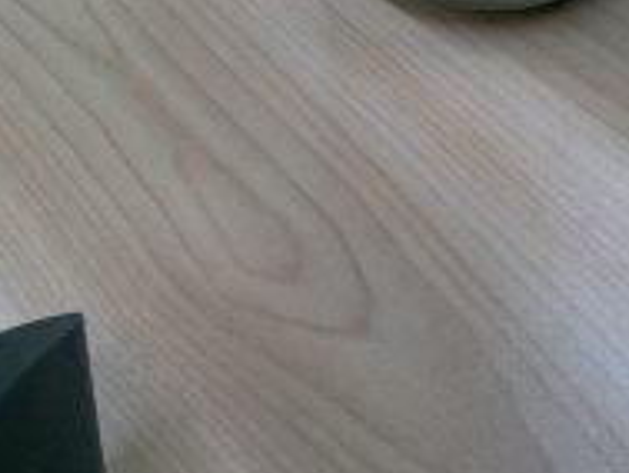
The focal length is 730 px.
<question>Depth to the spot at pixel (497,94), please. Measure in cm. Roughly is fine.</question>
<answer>10 cm</answer>
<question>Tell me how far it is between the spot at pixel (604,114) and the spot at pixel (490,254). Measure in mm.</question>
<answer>28 mm</answer>
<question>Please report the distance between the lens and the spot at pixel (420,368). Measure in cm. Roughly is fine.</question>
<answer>8 cm</answer>
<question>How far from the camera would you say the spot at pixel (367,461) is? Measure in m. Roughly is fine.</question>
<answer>0.08 m</answer>
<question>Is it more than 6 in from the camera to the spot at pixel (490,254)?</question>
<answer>nope</answer>
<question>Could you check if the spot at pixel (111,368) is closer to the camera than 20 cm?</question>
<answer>yep</answer>
